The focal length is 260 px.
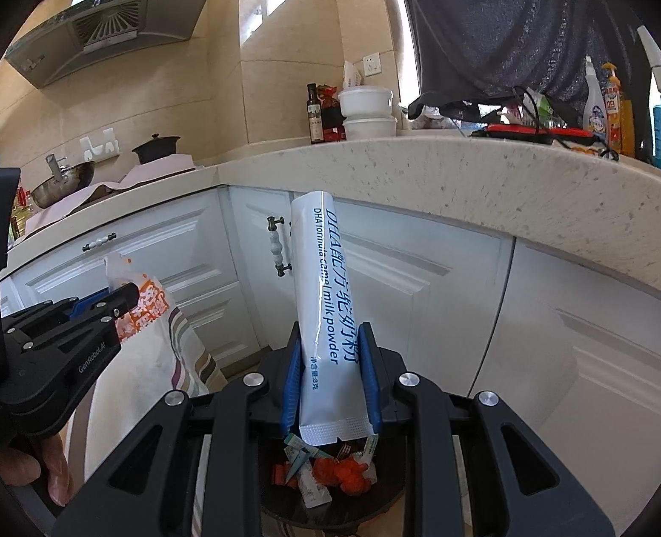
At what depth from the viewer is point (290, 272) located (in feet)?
1.738

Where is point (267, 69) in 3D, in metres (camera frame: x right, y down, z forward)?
(-0.220, -0.680, 0.692)

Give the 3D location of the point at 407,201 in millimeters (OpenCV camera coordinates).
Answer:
(63, -54, 202)

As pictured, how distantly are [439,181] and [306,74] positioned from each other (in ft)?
2.979

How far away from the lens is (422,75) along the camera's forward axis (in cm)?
70.3

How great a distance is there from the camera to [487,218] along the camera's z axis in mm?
151

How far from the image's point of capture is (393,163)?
198mm

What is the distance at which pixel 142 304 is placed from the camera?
0.536 ft

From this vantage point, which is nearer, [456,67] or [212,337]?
[456,67]

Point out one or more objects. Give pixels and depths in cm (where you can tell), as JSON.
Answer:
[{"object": "long white milk powder sachet", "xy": [322, 297], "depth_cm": 11.2}, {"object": "black trash bin", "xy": [336, 496]}]

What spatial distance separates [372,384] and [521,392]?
0.736 ft

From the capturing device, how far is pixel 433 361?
11.14 inches

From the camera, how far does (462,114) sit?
58.1 centimetres

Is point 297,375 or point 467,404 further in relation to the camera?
point 297,375

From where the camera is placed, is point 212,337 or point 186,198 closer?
point 186,198

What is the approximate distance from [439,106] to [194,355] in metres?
0.871

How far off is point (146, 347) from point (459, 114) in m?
0.862

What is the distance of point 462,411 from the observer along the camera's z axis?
64 mm
